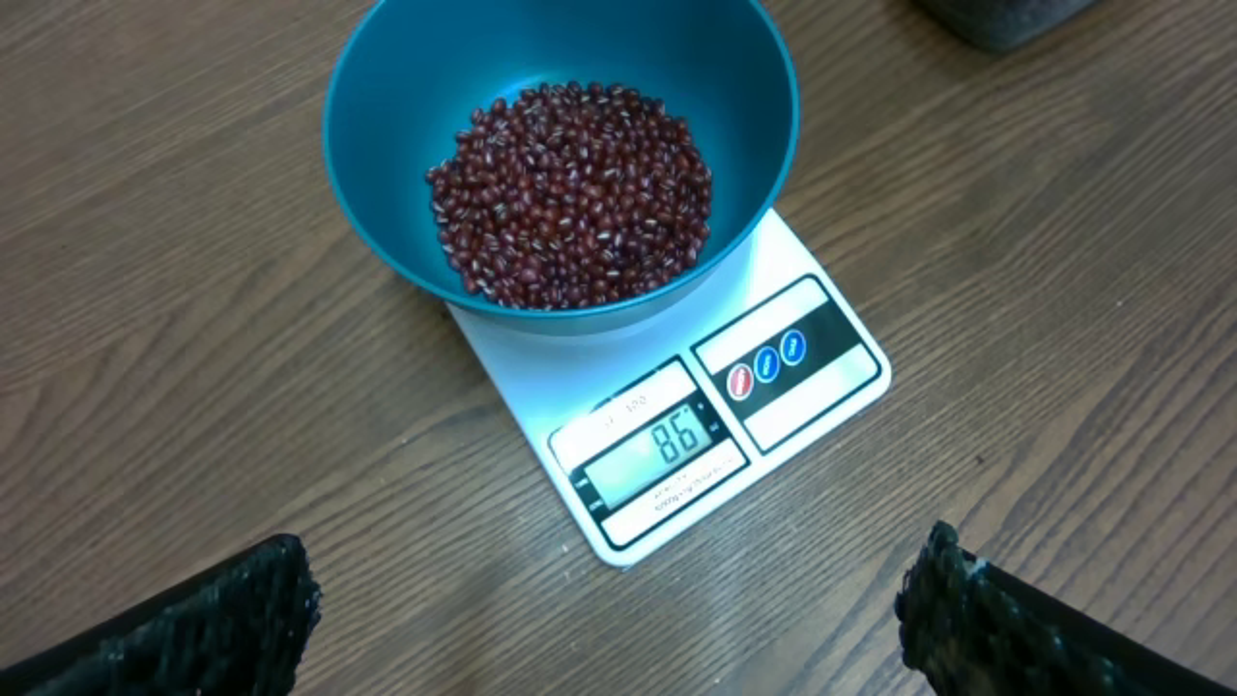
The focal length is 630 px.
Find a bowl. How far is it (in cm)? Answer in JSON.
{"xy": [439, 57], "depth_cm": 26.3}
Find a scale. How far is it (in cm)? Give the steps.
Location: (667, 406)
Edge pixels: (530, 442), (822, 267)
Size in pixels = √((822 - 530)² + (442 - 267)²) = 340 px
Actual size ≈ 15.1 cm
Depth = focal length × actual size / size in pixels = 630 × 15.1 / 340 = 28.0 cm
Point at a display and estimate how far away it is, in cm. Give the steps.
Location: (663, 445)
Edge pixels: (597, 488), (701, 421)
Size in pixels = √((701 - 597)² + (488 - 421)²) = 124 px
Actual size ≈ 5.2 cm
Depth = focal length × actual size / size in pixels = 630 × 5.2 / 124 = 26.4 cm
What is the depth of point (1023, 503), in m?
0.269
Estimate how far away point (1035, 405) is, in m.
0.283
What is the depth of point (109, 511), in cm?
27.4
